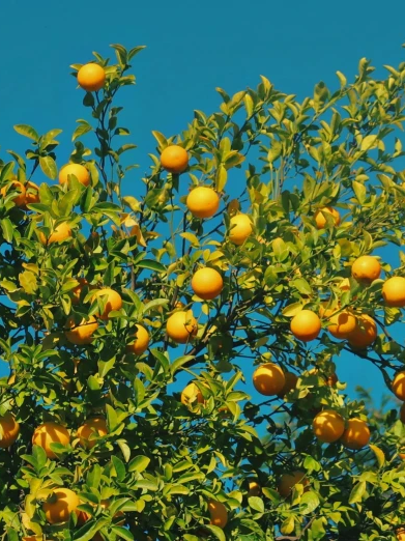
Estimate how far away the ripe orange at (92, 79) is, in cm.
615.2
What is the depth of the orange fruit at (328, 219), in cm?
597.3
